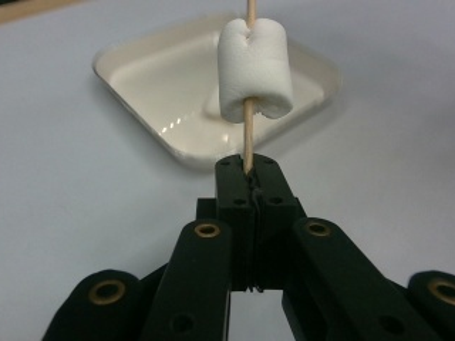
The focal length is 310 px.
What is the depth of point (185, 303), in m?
0.053
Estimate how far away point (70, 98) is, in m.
0.239
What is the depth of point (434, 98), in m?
0.248
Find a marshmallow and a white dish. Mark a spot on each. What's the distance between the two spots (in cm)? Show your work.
Marshmallow: at (253, 49), depth ≈ 10.6 cm
White dish: at (157, 71), depth ≈ 26.0 cm
Offset across the image ≈ 7.5 cm
Depth offset = 26.0 − 10.6 = 15.4 cm
Distance = √(offset across the image² + depth offset²) = √(7.5² + 15.4²) = 17.1 cm
